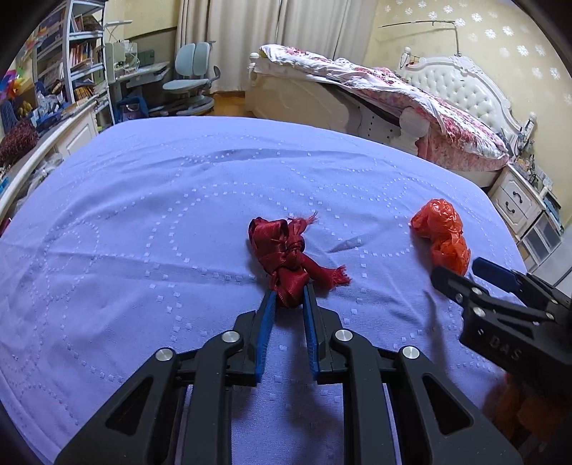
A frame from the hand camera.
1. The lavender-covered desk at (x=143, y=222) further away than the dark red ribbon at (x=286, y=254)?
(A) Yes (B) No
(A) Yes
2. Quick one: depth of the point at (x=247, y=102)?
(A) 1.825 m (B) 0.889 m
(A) 1.825 m
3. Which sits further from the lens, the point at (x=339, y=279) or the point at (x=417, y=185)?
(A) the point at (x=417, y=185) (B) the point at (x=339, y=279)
(A) the point at (x=417, y=185)
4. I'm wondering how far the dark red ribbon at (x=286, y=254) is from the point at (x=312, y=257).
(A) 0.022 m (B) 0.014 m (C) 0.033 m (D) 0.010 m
(C) 0.033 m
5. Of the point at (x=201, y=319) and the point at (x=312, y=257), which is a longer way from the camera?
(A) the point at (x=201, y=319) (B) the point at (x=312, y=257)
(B) the point at (x=312, y=257)
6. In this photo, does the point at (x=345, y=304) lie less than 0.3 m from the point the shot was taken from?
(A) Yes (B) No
(A) Yes
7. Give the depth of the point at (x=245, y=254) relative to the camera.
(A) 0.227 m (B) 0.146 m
(B) 0.146 m
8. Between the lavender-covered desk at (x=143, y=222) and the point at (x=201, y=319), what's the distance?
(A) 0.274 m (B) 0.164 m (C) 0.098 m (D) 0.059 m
(C) 0.098 m
